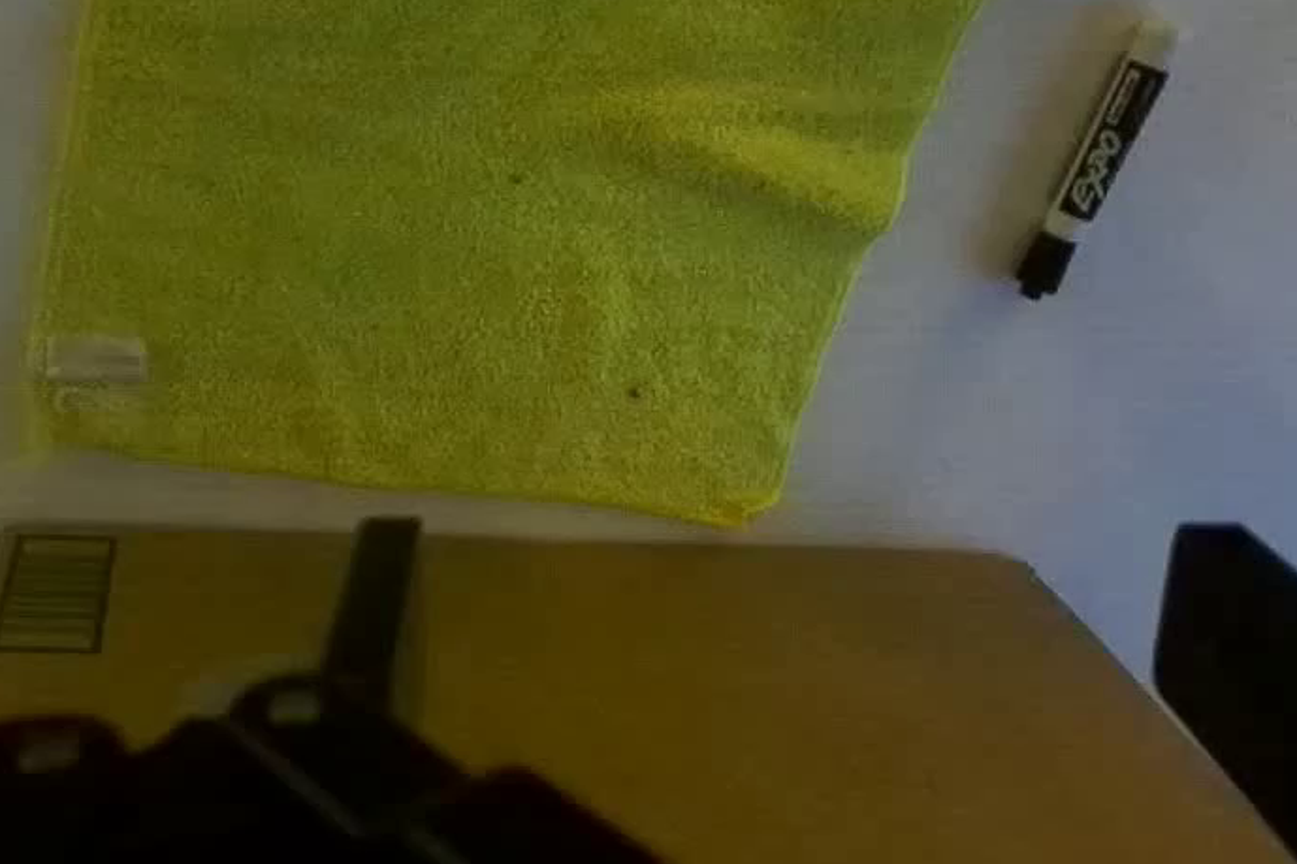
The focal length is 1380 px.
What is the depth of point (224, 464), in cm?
55.2
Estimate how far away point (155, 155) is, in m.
0.50
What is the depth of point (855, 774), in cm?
46.1
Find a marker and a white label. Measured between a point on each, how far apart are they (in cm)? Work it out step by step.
Marker: pixel (1137, 78), depth ~ 54.6 cm
White label: pixel (91, 360), depth ~ 52.4 cm
Gap in the image plane ~ 42.2 cm
Depth gap = 54.6 - 52.4 = 2.2 cm
Distance = sqrt(gap in the image plane**2 + depth gap**2) = sqrt(42.2**2 + 2.2**2) = 42.3 cm
